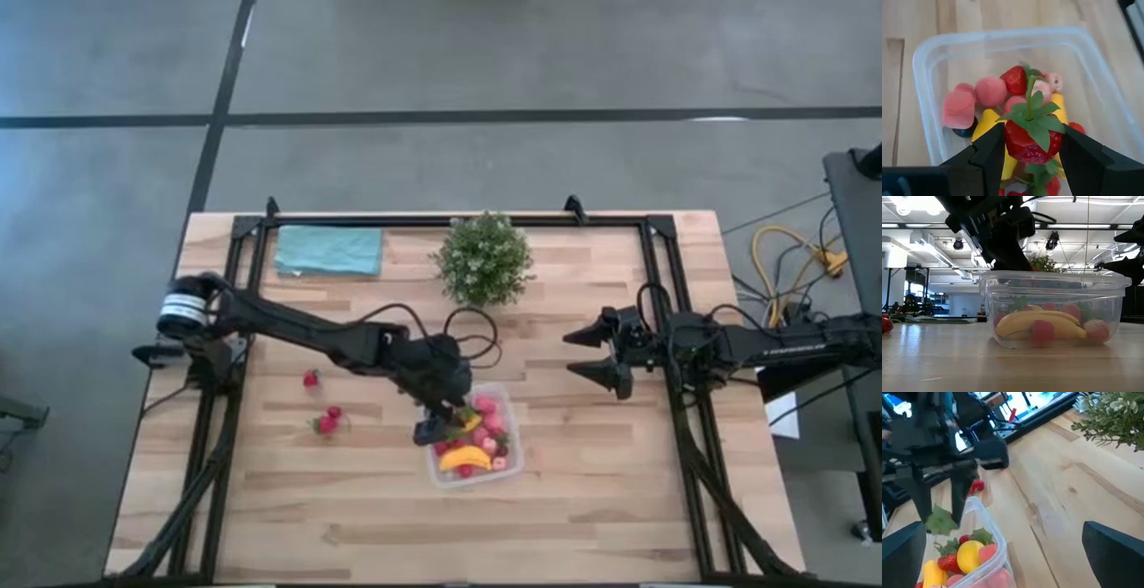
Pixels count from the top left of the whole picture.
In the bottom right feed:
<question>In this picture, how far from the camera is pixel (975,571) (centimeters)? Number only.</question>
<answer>24.8</answer>
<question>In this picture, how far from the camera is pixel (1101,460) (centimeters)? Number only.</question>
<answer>42.7</answer>
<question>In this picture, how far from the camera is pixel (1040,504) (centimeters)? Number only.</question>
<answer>40.2</answer>
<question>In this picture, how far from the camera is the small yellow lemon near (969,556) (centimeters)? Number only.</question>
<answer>31.3</answer>
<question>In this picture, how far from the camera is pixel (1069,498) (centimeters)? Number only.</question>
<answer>38.0</answer>
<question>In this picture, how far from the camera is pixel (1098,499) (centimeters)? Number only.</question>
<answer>35.0</answer>
